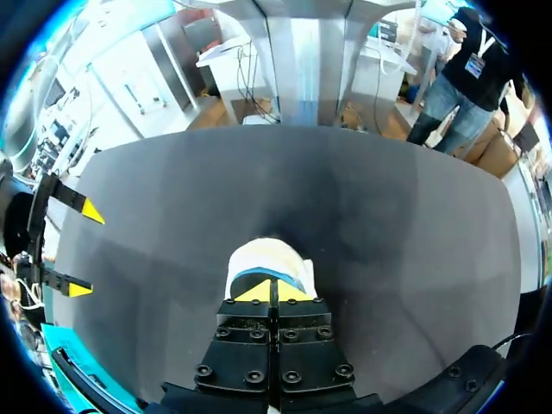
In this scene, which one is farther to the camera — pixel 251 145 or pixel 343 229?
pixel 251 145

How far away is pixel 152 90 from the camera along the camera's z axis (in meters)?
1.77

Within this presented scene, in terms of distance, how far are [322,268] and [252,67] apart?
958 mm

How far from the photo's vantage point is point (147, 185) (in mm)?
324

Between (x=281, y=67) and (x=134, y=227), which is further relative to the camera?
(x=281, y=67)

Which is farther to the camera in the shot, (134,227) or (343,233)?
(134,227)

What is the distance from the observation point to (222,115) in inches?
60.14

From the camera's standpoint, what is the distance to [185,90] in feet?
4.79

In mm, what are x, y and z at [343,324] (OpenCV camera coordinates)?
(89, 147, 191)

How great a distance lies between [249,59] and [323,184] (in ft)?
2.75

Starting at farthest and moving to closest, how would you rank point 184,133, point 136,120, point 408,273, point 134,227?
1. point 136,120
2. point 184,133
3. point 134,227
4. point 408,273

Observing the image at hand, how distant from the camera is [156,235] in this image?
0.894ft

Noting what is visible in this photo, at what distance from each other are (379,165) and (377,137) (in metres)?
0.08

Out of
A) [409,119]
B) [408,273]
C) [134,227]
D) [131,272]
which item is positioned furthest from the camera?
[409,119]

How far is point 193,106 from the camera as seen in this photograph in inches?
63.87

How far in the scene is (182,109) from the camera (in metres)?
1.62

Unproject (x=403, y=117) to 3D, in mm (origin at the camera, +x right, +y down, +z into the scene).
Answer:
(1231, -895, 1257)

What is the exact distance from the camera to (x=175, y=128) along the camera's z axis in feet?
4.96

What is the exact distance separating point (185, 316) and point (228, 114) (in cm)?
126.1

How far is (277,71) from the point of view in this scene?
0.50 metres

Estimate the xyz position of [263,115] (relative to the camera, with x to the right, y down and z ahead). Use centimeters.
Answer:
(-6.7, -56.9, 97.6)

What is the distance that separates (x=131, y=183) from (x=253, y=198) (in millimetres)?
320

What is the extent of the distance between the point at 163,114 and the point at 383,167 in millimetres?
2435
